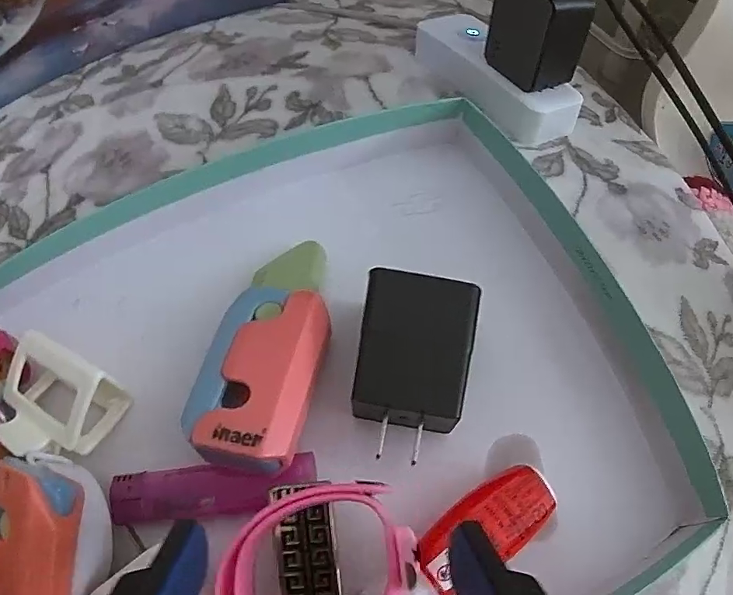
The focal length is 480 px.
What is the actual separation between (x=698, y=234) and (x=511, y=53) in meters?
0.151

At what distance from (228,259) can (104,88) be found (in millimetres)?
230

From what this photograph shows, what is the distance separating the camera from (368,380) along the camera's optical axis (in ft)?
0.514

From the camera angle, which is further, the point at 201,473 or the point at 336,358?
the point at 336,358

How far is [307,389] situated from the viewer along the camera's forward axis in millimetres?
160

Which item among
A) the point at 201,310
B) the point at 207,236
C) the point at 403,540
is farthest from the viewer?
the point at 207,236

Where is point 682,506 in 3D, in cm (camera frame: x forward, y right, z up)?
(15.5, 13.6, -7.8)

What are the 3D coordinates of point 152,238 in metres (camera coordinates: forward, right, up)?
(0.223, -0.105, 0.034)

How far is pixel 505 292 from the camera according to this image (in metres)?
0.208

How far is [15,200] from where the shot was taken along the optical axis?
25.4 centimetres

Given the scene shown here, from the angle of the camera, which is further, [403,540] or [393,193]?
[393,193]

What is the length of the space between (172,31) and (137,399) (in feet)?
1.127

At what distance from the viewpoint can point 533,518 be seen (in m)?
0.141

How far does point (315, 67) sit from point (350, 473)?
26.7 cm

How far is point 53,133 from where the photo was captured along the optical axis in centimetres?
28.6

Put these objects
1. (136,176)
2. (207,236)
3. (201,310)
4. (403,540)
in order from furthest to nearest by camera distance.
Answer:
(136,176), (207,236), (201,310), (403,540)

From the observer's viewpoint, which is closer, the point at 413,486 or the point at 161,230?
the point at 413,486

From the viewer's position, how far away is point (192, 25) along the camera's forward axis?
0.358 m

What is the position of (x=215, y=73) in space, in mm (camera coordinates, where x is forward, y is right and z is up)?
(307, -102, 167)

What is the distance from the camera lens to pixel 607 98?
30.7 cm

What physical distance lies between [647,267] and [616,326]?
0.217ft

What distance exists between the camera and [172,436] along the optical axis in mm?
173

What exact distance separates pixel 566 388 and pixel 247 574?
14.3cm
